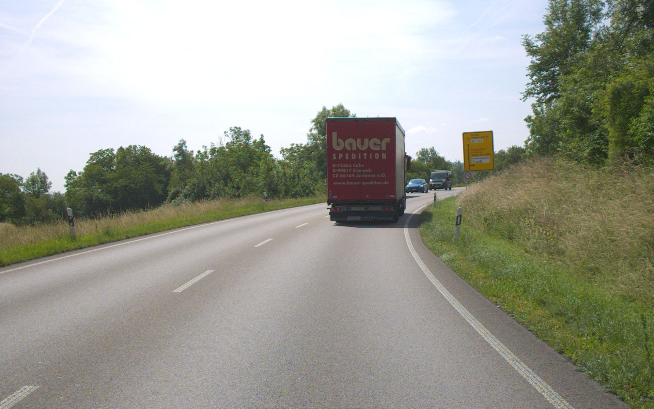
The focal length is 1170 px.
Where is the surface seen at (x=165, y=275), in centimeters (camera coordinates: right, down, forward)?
(-262, 123, 1920)

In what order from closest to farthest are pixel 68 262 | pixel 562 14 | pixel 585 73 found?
pixel 68 262, pixel 585 73, pixel 562 14

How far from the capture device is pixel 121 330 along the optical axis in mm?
12246

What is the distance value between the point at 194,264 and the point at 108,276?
9.41 feet

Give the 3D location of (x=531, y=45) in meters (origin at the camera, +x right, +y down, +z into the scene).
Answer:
(7.55, -5.62, 42.65)

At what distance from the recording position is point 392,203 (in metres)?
42.2

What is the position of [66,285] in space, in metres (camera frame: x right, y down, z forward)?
(-3.89, 1.28, 17.59)

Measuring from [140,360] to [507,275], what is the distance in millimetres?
10492

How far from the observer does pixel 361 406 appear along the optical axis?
8.08 meters

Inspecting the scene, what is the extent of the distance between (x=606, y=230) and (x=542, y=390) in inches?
497

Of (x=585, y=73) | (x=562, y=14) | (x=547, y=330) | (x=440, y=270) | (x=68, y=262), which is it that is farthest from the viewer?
(x=562, y=14)

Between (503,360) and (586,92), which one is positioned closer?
(503,360)

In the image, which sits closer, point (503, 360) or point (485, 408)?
point (485, 408)

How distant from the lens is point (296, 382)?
9013mm

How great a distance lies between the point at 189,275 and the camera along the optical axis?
63.1 ft

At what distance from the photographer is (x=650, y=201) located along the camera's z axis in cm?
2072

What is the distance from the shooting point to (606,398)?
851 cm

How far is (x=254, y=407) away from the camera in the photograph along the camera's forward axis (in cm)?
799

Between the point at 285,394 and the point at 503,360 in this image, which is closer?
the point at 285,394

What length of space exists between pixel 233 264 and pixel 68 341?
10555 millimetres

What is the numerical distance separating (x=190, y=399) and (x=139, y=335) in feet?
11.7

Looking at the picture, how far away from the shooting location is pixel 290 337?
11707 millimetres

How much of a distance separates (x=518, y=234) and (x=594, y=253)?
36.7ft
